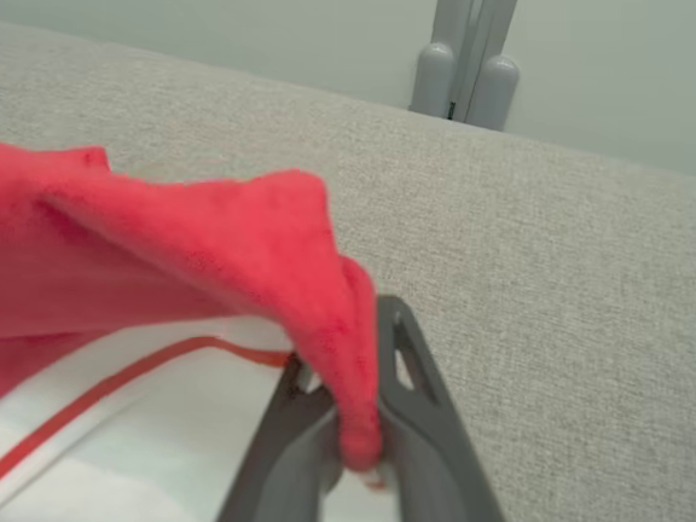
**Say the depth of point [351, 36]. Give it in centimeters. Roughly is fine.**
Roughly 66 centimeters

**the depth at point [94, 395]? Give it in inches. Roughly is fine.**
Roughly 6 inches

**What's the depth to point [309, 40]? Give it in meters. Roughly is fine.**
Roughly 0.67 meters

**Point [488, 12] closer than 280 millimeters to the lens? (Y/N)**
N

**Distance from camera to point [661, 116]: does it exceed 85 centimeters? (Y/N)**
N

